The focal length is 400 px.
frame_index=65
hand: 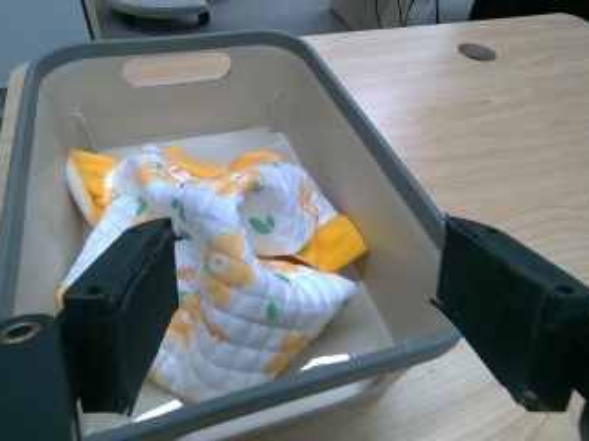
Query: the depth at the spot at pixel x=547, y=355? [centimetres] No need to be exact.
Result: approximately 7 centimeters
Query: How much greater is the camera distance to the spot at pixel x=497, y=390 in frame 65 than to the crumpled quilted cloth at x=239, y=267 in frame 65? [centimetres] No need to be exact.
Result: approximately 7 centimeters
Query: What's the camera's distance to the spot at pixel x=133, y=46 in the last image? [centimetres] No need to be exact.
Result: approximately 28 centimeters
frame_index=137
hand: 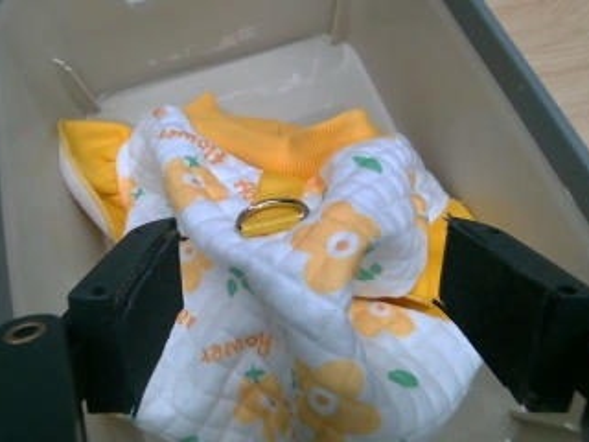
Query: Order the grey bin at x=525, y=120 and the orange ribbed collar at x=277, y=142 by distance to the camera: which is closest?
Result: the grey bin
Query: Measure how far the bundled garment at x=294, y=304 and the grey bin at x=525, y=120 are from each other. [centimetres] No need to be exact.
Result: approximately 11 centimeters
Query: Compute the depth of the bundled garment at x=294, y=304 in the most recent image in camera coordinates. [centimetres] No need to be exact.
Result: approximately 11 centimeters
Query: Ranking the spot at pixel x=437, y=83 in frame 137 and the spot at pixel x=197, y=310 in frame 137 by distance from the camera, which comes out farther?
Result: the spot at pixel x=437, y=83 in frame 137
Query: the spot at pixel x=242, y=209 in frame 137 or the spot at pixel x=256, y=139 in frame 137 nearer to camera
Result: the spot at pixel x=242, y=209 in frame 137
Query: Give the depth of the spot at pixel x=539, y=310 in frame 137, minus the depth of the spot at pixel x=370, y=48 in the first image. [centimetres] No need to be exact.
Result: -43 centimeters
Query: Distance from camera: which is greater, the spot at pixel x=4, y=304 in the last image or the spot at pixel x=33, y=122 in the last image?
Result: the spot at pixel x=33, y=122 in the last image
